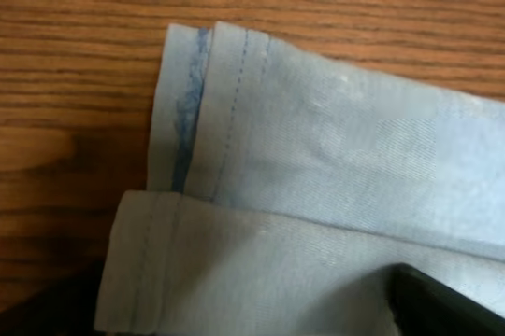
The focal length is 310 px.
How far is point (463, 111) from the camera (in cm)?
10.4
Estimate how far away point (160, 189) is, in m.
0.097
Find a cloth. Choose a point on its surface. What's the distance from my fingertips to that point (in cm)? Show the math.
Where the fingertips would meet: at (253, 276), depth ≈ 9.5 cm
Cloth: at (342, 146), depth ≈ 9.9 cm
Forward = object depth - fingertip depth = 9.9 - 9.5 = 0.4 cm
Right of the fingertips ≈ 2.9 cm
Down from the fingertips ≈ -4.1 cm
Distance = √(forward² + right² + down²) = √(0.4² + 2.9² + (-4.1)²) = 5.0 cm
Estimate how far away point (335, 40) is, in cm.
10.4
